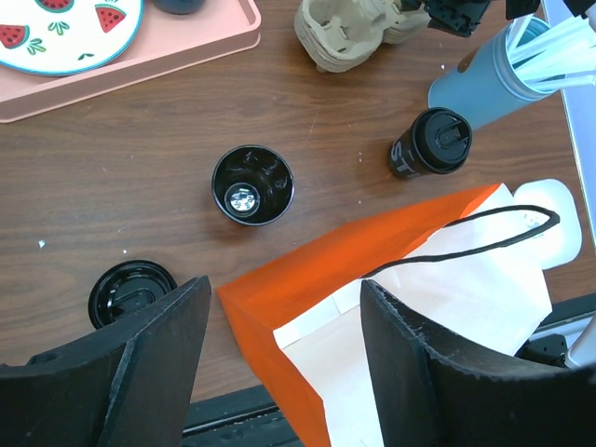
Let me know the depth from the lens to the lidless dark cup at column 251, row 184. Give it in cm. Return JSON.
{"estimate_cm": 47.7}
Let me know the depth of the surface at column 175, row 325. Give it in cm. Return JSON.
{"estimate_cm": 10.7}
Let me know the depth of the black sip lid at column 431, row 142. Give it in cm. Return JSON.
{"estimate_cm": 45.8}
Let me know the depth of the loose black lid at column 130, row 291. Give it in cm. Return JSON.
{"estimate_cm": 40.5}
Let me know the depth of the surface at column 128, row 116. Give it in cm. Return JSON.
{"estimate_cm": 45.5}
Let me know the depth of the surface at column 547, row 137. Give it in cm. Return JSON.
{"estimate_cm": 67.0}
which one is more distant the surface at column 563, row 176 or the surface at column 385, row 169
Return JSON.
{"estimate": "surface at column 563, row 176"}
